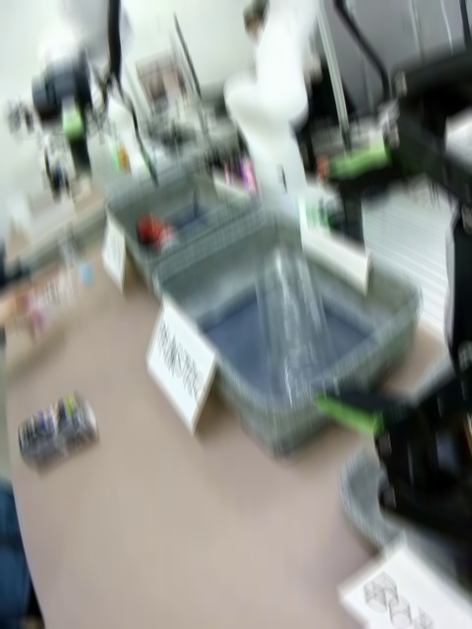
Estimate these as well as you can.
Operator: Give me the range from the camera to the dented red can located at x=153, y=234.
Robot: 68.9 cm
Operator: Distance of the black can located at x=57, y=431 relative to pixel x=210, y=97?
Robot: 199.7 cm
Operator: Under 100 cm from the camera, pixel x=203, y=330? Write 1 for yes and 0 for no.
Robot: 1
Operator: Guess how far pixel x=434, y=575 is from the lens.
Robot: 17.5 cm
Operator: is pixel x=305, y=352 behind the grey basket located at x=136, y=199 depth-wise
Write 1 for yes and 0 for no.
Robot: 0
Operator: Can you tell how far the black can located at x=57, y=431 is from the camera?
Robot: 40.5 cm
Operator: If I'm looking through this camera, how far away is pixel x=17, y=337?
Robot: 65.8 cm
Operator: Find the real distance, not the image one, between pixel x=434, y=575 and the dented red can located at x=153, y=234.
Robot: 69.3 cm
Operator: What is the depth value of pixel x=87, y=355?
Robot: 55.6 cm
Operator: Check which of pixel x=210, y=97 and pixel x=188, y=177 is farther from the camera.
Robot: Pixel x=210, y=97
